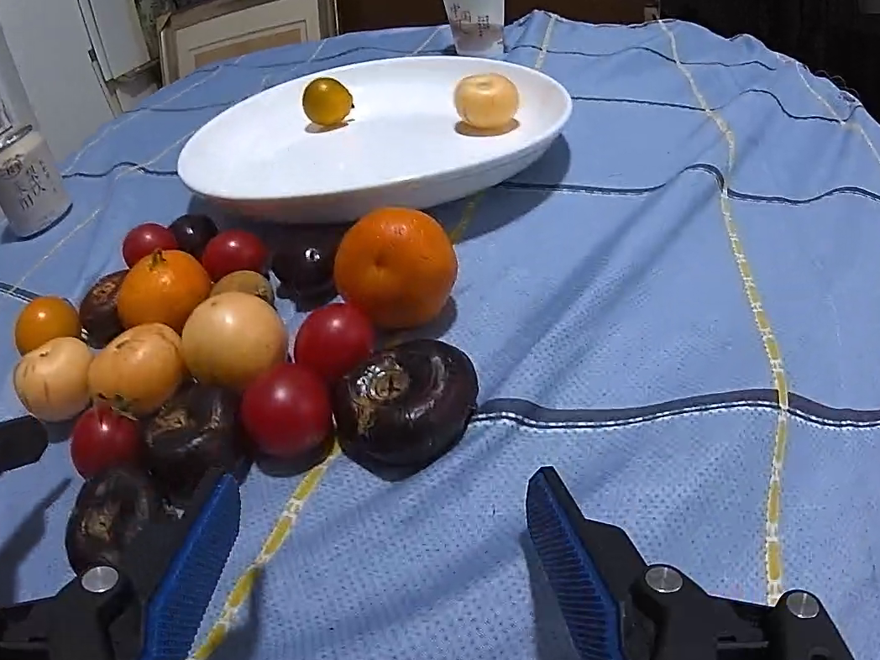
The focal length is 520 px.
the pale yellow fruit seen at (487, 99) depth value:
30.4 cm.
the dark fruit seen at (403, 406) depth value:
15.7 cm.
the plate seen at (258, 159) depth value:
34.9 cm.
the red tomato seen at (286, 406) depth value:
16.1 cm.
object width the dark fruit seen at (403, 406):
4.7 cm.
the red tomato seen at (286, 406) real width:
3.0 cm.
